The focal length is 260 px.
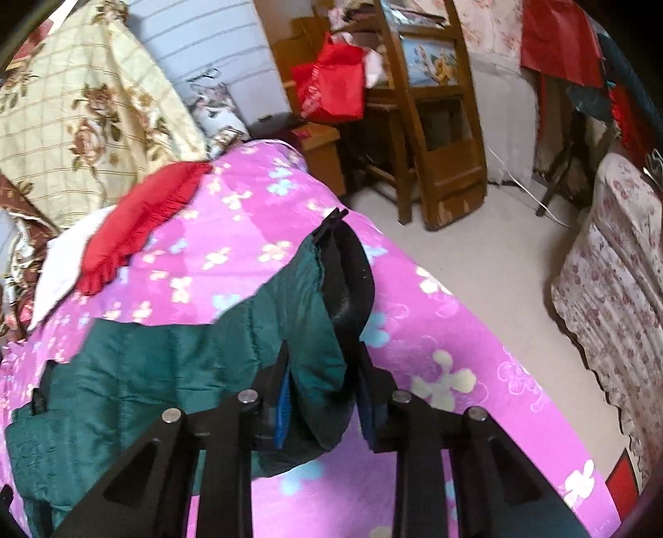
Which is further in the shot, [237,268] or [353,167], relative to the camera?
[353,167]

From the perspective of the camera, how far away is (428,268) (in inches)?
31.00

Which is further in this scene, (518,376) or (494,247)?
(494,247)

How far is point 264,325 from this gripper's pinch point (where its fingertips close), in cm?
4.3

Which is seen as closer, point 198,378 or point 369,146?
point 198,378

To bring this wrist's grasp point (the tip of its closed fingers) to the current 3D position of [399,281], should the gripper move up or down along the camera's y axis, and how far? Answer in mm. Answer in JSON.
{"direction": "up", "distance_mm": 38}

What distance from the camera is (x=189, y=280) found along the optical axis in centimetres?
29.1

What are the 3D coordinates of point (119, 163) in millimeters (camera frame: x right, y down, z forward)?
(-684, -409, 594)

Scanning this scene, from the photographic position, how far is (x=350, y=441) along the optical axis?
144 millimetres

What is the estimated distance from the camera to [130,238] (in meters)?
0.408

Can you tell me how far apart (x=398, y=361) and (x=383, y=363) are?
12 mm

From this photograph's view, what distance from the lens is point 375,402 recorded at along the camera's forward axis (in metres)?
0.073

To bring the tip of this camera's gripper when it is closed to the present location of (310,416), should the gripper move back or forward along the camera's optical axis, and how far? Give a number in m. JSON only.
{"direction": "back", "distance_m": 0.035}

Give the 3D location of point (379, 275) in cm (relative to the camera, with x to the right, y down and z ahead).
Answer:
(5.5, -0.7, 23.0)

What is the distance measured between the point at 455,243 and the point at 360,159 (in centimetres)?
53.8

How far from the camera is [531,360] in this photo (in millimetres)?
489

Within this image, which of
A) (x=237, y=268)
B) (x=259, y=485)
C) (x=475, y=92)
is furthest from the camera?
(x=475, y=92)

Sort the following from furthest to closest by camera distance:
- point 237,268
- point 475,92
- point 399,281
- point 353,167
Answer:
point 353,167
point 475,92
point 237,268
point 399,281

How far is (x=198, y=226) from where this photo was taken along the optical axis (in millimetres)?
384

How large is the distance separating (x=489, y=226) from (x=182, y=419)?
3.511ft

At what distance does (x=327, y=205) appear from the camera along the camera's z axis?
0.324 meters

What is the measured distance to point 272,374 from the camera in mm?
88

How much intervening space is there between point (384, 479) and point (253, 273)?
0.231m

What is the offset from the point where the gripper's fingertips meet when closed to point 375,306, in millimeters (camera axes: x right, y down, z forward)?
(46, -16, 81)

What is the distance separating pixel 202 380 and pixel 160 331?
6.4 centimetres

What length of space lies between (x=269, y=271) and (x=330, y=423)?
193 mm

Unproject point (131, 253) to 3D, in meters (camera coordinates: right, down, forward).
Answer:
(-0.368, -0.058, 0.393)
